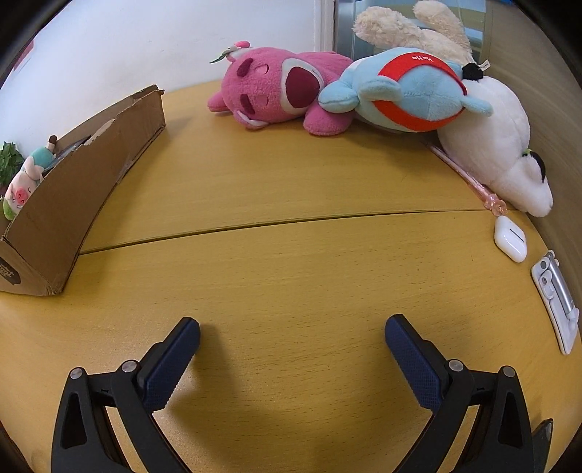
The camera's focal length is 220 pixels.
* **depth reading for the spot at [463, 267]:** 13.4cm.
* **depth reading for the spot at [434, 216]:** 16.5cm.
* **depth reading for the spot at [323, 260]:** 14.1cm.
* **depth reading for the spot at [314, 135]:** 24.8cm.
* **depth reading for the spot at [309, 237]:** 15.2cm.
